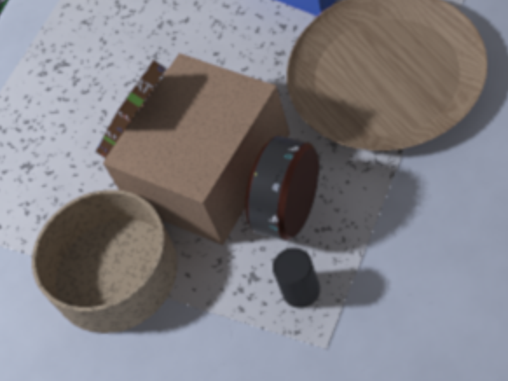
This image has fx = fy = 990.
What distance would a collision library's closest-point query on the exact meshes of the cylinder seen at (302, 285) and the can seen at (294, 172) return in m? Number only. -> 0.017
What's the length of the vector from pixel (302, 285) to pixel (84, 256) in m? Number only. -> 0.214
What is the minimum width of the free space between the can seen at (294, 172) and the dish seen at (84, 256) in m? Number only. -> 0.070
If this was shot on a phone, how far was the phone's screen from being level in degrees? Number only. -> 33
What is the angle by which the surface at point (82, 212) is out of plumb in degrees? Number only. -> 1
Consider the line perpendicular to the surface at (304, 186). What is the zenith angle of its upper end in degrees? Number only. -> 90
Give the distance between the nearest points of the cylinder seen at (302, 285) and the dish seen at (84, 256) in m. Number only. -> 0.094
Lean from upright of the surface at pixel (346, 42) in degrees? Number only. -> 89
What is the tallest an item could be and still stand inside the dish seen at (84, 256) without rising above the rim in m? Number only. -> 0.046
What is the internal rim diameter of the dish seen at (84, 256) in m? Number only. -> 0.107
